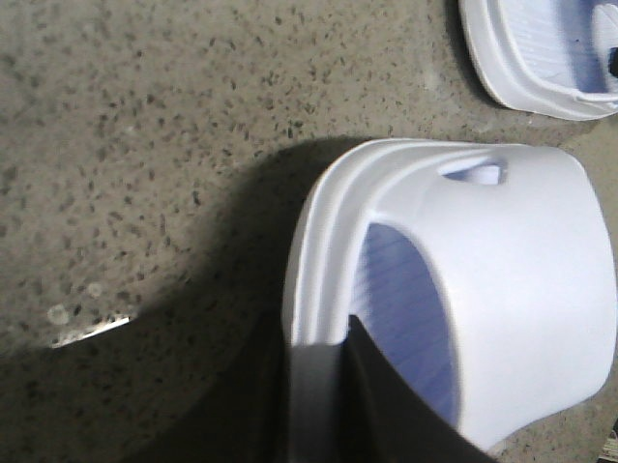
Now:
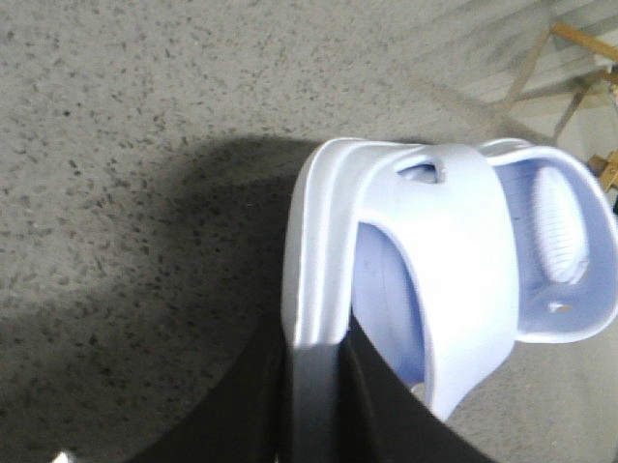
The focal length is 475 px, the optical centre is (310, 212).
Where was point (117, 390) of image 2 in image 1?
[25, 87]
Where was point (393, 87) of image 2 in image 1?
out of view
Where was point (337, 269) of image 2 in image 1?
moved
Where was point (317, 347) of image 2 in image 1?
moved
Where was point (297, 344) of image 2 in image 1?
moved
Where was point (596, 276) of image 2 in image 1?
out of view
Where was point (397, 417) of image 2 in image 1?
on the gripper
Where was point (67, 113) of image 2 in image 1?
out of view
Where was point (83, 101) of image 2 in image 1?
out of view
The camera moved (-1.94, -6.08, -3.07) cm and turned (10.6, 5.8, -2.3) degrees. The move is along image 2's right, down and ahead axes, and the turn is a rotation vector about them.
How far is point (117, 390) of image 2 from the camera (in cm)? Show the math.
Match in image 1: (25, 87)
Lens distortion: small
Without the rotation = (25, 87) rotated by (-10.6, -5.8, 2.3) degrees = (-30, 160)
Parallax in y = 160 − 390 = -230 px
Pixels from centre = 160 − 212 = -52 px
Depth = (focal length × move down − pixels from centre × move ahead) / parallax = (475 × (-6.08) − (-52) × (-3.07)) / (-230) = (-2888 − 159.64) / (-230) = -3047.64 / (-230) = 13.3 cm
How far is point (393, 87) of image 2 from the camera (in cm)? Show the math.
Match in image 1: out of view, so can't triangulate
Depth by eye ≈ 30.9 cm
